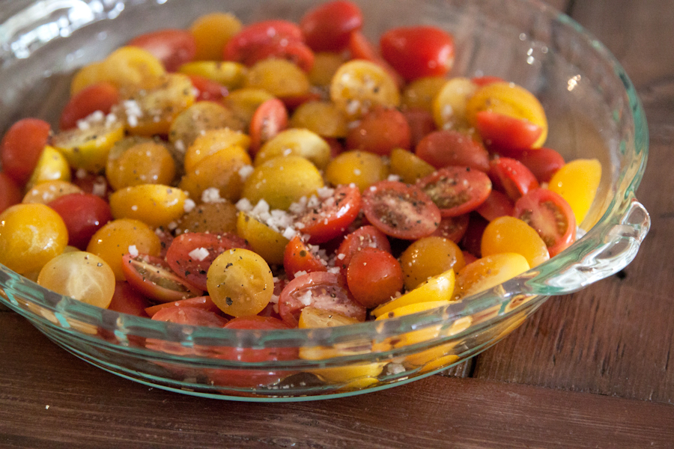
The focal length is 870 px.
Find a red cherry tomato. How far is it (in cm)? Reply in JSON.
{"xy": [317, 297], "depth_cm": 29.3}
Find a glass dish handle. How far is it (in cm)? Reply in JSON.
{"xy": [598, 254], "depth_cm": 27.9}
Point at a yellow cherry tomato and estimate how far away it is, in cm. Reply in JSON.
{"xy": [508, 105], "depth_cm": 36.4}
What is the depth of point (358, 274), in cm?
29.4
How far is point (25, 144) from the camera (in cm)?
35.5
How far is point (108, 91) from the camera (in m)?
0.384
